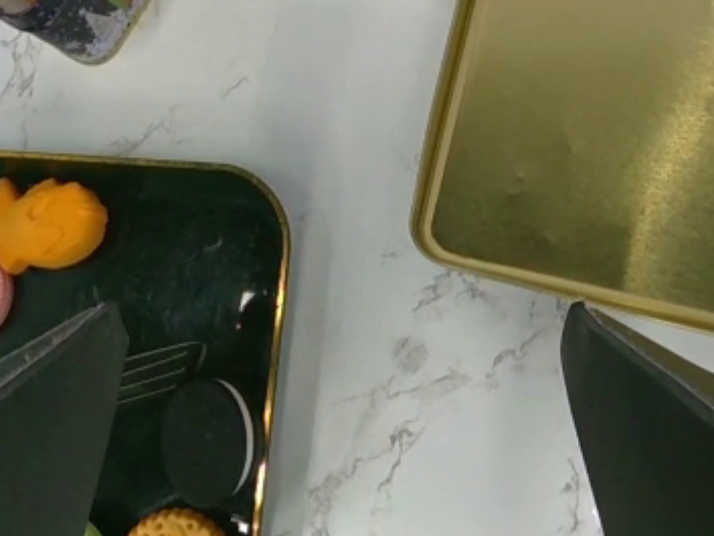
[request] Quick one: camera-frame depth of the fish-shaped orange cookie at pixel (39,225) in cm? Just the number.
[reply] 31.2
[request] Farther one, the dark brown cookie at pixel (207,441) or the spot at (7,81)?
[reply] spot at (7,81)
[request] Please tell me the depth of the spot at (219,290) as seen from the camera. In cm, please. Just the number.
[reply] 31.2
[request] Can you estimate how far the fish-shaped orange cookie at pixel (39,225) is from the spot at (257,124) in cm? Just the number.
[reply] 9.6
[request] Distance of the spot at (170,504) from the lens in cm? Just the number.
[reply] 31.0
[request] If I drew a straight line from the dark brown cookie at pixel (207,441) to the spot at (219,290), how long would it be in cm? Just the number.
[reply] 6.0
